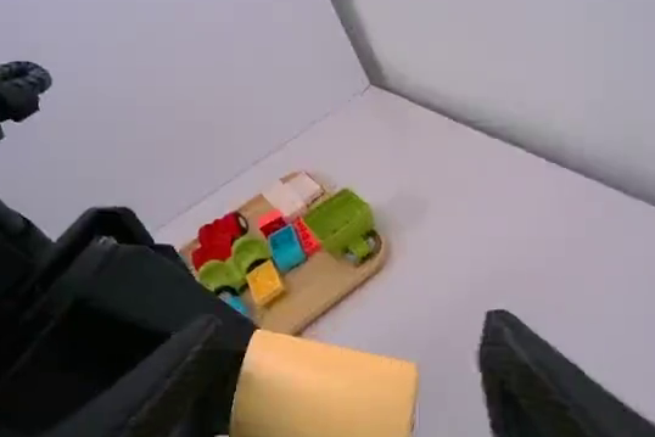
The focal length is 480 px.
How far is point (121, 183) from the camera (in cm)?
70.9
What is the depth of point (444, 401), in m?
0.351
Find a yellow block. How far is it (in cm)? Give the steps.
Location: (324, 402)
Endpoints: (237, 389), (415, 410)
Apparent size = √((415 - 237)² + (410 - 389)²) = 179 px
Actual size ≈ 3.2 cm
Distance from the camera = focal length × actual size / apparent size = 480 × 3.2 / 179 = 8.6 cm
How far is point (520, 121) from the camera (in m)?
0.557
